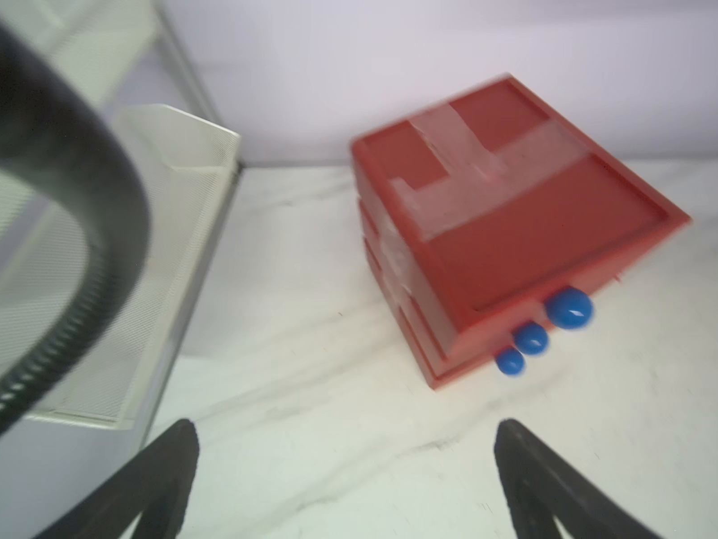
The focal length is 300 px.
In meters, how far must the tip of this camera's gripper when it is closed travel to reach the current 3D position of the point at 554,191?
0.23

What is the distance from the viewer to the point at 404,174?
10.40 inches

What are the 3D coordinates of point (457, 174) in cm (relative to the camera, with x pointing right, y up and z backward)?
(8.2, 7.5, -25.6)

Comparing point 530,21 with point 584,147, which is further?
point 530,21

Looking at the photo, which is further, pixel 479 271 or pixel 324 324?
pixel 324 324

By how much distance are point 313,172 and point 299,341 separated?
1.059 ft

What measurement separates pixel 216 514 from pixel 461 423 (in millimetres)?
306

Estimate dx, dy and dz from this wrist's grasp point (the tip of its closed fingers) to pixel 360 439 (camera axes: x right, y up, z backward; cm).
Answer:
(0.4, -14.6, -27.8)

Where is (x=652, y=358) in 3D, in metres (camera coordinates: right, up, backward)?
(0.358, -0.102, -0.381)

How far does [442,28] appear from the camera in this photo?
41.9 centimetres

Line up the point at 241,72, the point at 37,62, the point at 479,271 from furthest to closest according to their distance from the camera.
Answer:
the point at 241,72, the point at 479,271, the point at 37,62

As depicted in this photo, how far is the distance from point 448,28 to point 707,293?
0.48 metres

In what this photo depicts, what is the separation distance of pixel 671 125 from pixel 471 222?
1.726ft

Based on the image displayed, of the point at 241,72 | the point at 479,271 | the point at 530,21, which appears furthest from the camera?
the point at 241,72

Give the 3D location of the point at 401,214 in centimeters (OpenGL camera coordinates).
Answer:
(3.4, 4.3, -25.0)

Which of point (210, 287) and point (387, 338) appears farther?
point (210, 287)

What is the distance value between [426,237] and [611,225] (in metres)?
0.13

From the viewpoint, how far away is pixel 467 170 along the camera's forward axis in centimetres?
25.7

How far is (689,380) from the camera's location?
1.202 feet

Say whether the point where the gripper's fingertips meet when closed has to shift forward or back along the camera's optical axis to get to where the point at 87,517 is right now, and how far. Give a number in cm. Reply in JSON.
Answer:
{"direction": "back", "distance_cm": 3.7}

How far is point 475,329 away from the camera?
0.21 metres

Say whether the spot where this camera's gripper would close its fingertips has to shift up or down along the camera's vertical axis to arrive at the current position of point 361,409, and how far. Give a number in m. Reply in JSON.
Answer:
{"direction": "down", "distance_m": 0.118}

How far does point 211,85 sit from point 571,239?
0.57 meters

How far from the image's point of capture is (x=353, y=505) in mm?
344

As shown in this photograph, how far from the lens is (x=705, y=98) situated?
460 mm

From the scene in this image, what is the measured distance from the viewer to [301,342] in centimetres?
44.1

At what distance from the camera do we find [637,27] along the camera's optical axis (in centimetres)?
39.9
